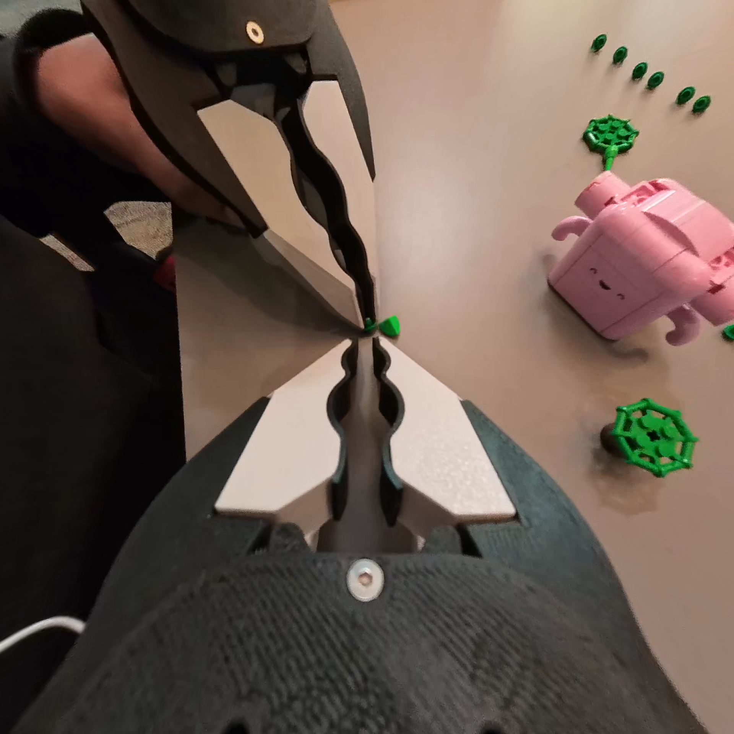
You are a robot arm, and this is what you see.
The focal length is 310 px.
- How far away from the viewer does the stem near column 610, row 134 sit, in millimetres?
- The depth is 185 mm.
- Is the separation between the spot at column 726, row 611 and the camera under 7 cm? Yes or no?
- no
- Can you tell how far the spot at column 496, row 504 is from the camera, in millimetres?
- 65 mm from the camera.
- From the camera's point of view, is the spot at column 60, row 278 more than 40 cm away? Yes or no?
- no
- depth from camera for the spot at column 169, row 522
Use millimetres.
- 62 mm, roughly.
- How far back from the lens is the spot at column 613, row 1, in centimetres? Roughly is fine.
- 23 cm from the camera.
